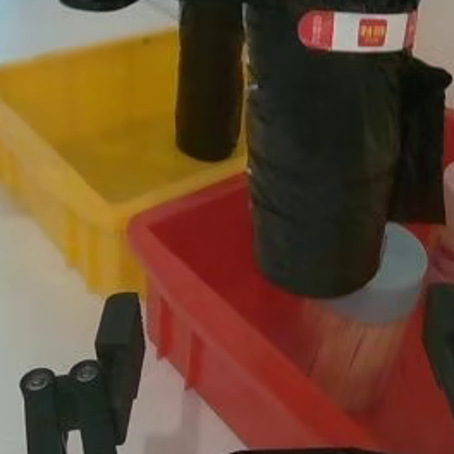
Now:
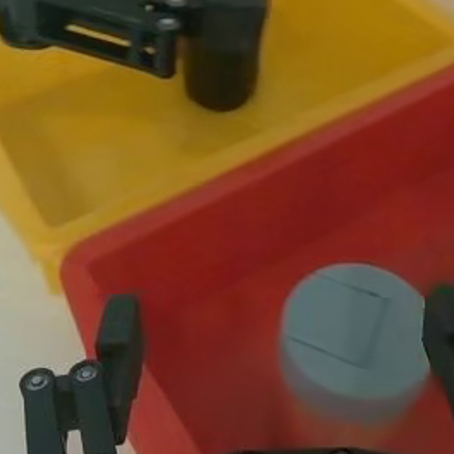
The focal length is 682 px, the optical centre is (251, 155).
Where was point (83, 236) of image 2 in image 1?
[142, 210]
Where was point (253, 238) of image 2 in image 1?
hidden
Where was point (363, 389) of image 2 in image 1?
[382, 283]
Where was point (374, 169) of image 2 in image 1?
hidden
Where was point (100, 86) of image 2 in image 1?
[104, 145]
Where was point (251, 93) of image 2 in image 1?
[233, 149]
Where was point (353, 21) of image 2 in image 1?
hidden
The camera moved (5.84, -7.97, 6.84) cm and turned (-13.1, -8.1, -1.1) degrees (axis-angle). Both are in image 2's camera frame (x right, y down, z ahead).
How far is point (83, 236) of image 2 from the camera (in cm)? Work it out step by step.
Same point in image 1: (142, 210)
Lens distortion: small
With the camera's turn undone = (142, 210) rotated by (13.1, 8.1, 1.1) degrees = (240, 52)
Parallax in y = 52 - 236 = -184 px
Pixels from centre = 52 - 155 = -103 px
Depth = (focal length * move down - pixels from centre * move ahead) / parallax = (682 * (-7.97) - (-103) * 6.84) / (-184) = (-5435.54 - (-704.52)) / (-184) = -4731.02 / (-184) = 25.7 cm
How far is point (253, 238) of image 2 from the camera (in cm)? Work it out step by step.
Same point in image 1: hidden, so can't triangulate
Estimated depth ~ 30.5 cm
